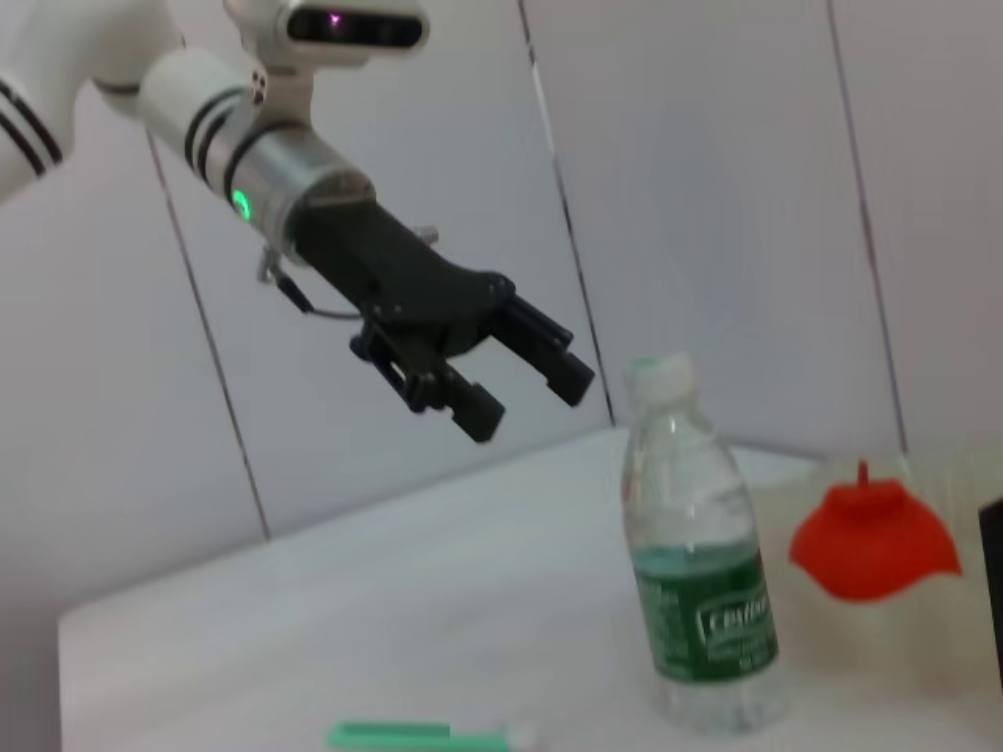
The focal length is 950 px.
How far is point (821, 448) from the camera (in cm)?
81.4
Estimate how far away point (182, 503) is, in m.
0.91
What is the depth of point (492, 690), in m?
0.53
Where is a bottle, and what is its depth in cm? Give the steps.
Pixel: (687, 505)
Edges: (632, 557), (755, 534)
Size in the image = sqrt((755 - 632)^2 + (557 - 534)^2) = 125 px
Real size ≈ 5.6 cm
Depth = focal length * real size / size in the image = 950 * 5.6 / 125 = 42.6 cm
